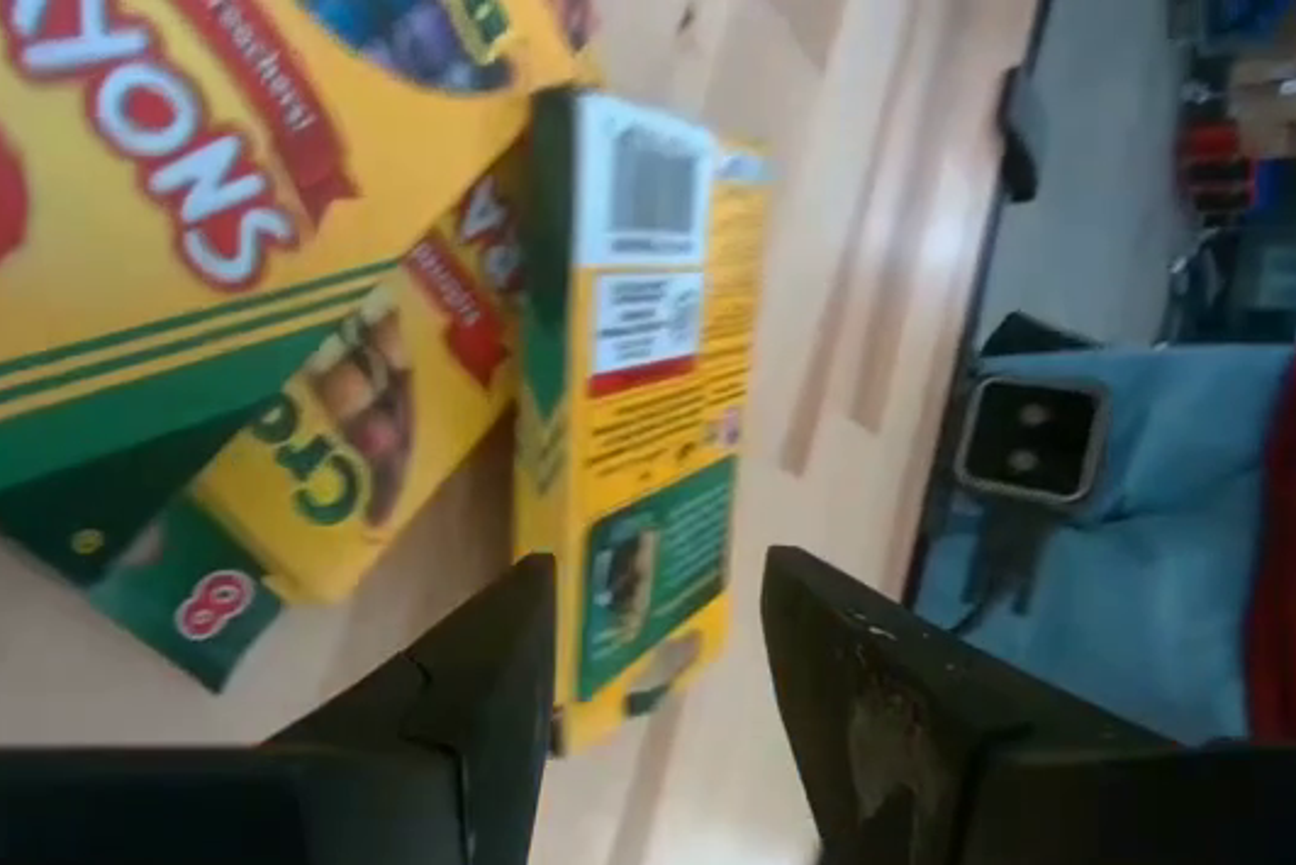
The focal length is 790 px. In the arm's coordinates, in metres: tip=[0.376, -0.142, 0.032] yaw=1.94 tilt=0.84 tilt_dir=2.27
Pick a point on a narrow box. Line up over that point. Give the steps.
Narrow box: pixel (627, 417)
Where the gripper would land: (468, 536)
Error right in the image ≈ 0.022 m
Error up in the image ≈ 0.020 m
Image right, in the arm's axes = (cos(yaw), sin(yaw)) = (cos(1.94), sin(1.94)) = (-0.361, 0.933)
Image up, in the arm's axes = (-sin(yaw), cos(yaw)) = (-0.933, -0.361)
Move = error right * image right + error up * image up = 0.022 * (-0.361, 0.933) + 0.020 * (-0.933, -0.361) = (-0.027, 0.013) m
Target = tip + move = (0.376, -0.142) + (-0.027, 0.013) = (0.349, -0.129) m
Distance to move = sqrt((-0.027)^2 + 0.013^2) = 0.030 m
Lined up before moving (within 0.02 m)? 0.030 >= 0.02, so no
